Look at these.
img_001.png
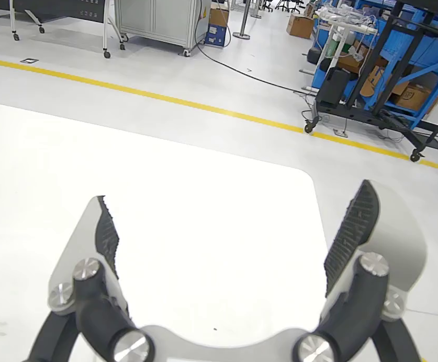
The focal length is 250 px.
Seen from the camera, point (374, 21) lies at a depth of 2.46m.
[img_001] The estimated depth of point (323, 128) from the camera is 2.19m.
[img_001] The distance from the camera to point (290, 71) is 3.18m.
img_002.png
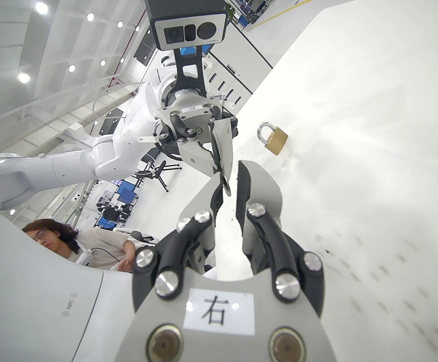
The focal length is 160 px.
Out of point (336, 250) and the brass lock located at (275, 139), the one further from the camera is the brass lock located at (275, 139).
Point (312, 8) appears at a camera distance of 2.14m.
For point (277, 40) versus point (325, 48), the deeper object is point (277, 40).
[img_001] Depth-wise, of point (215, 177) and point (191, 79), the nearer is point (215, 177).
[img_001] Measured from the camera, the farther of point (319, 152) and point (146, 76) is point (146, 76).
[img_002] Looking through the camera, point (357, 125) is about 0.21m away.
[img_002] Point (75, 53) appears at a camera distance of 3.44m.
